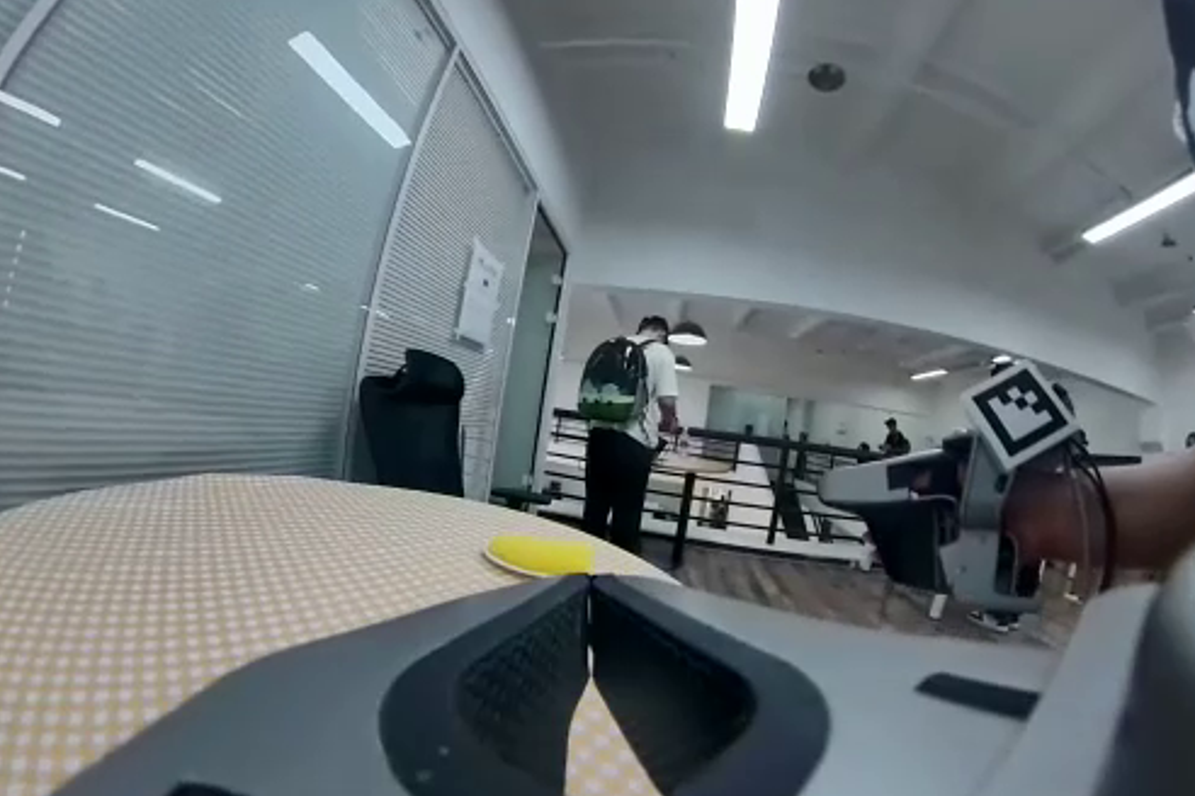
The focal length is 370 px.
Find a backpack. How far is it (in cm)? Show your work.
Position in the image: (610, 394)
Edge pixels: (610, 420), (619, 338)
Size in the image = √((619 − 610)² + (420 − 338)²) = 82 px
Physical size ≈ 43.2 cm
Distance = focal length × physical size / size in the image = 370 × 43.2 / 82 = 194.9 cm
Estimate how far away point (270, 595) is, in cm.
29.7
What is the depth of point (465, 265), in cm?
157.7
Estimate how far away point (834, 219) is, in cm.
265.9
